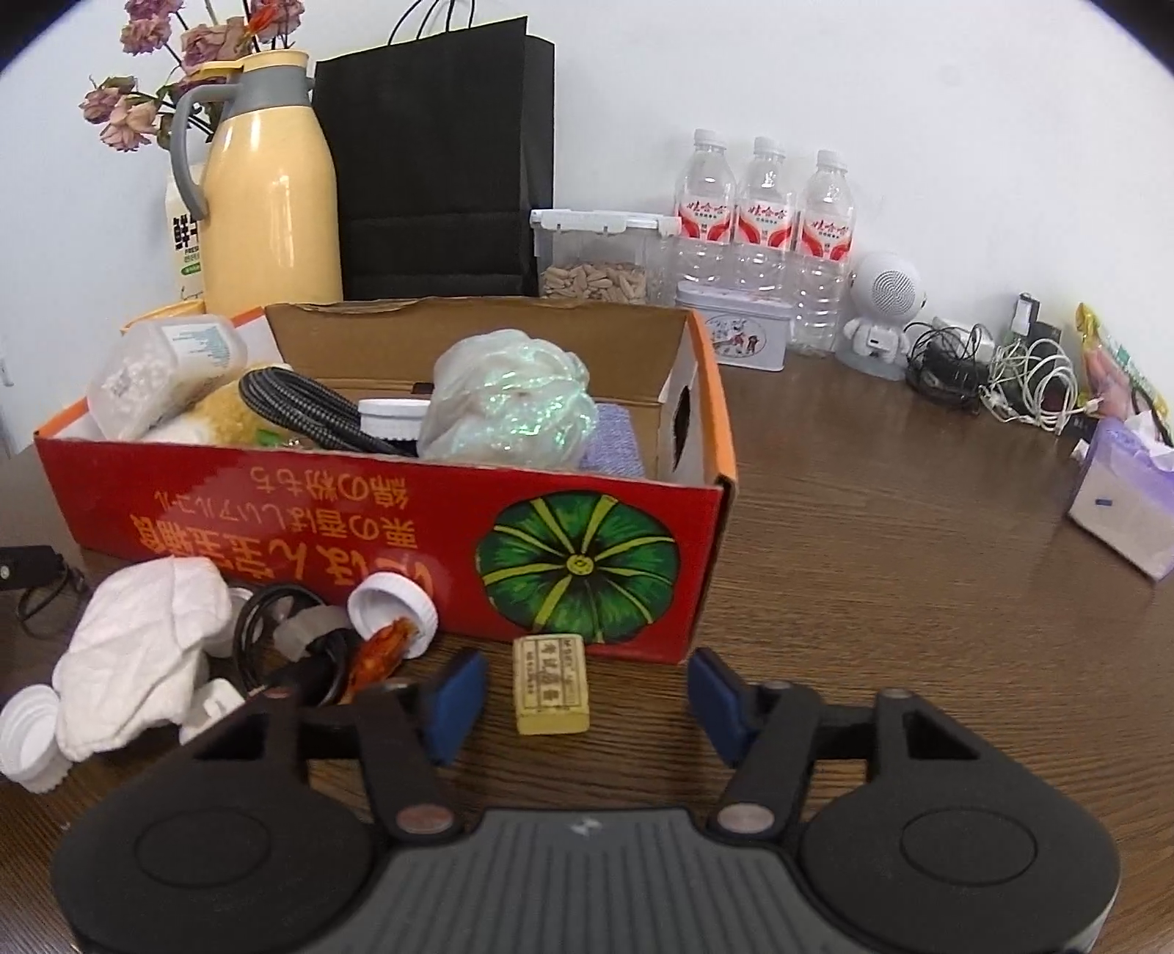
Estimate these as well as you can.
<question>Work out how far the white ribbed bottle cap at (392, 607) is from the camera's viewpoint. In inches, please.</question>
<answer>About 6.6 in.</answer>
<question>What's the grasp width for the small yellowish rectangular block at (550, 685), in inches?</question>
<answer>About 0.9 in.</answer>
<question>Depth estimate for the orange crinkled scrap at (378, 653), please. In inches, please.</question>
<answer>About 6.3 in.</answer>
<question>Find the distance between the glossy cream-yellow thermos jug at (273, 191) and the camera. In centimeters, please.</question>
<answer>About 33.3 cm.</answer>
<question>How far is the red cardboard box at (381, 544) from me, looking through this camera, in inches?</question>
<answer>About 6.4 in.</answer>
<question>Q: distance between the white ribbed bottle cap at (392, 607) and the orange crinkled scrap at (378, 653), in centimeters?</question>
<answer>About 1.6 cm.</answer>
